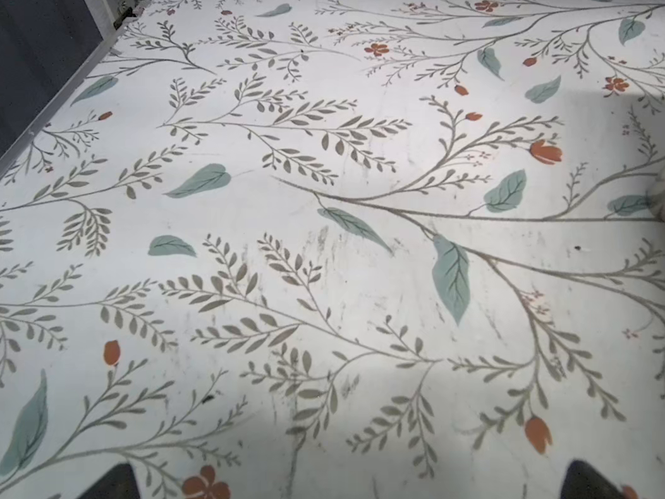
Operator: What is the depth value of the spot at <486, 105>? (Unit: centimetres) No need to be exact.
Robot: approx. 23 centimetres
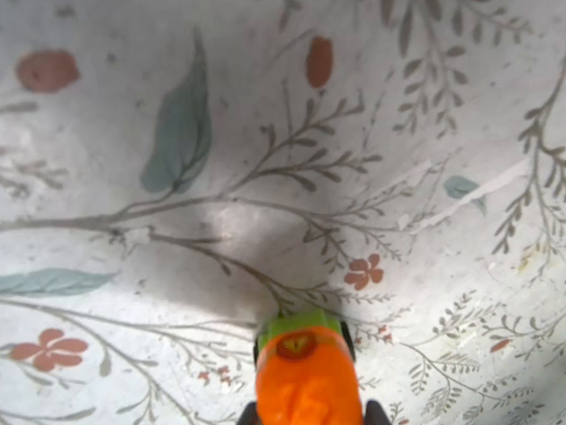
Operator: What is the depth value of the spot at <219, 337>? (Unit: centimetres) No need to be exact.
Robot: approx. 11 centimetres
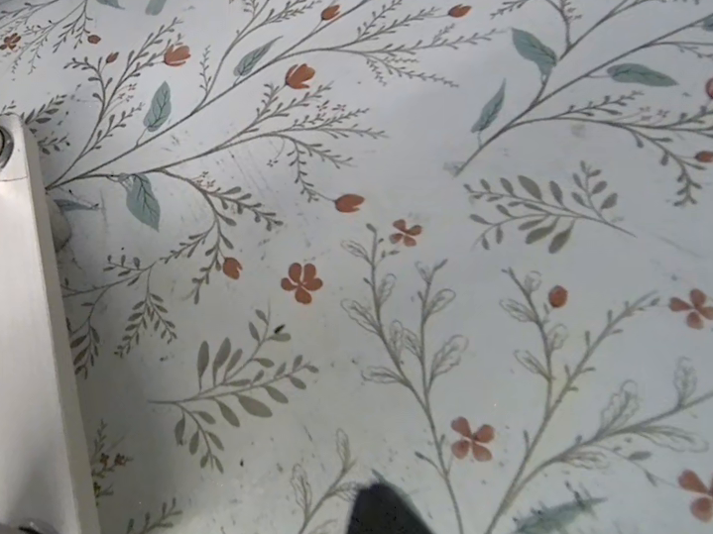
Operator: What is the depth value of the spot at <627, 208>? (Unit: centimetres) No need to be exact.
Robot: approx. 29 centimetres
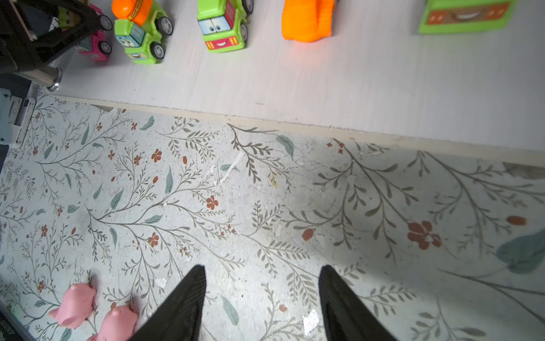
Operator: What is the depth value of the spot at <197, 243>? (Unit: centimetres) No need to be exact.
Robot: approx. 20 centimetres
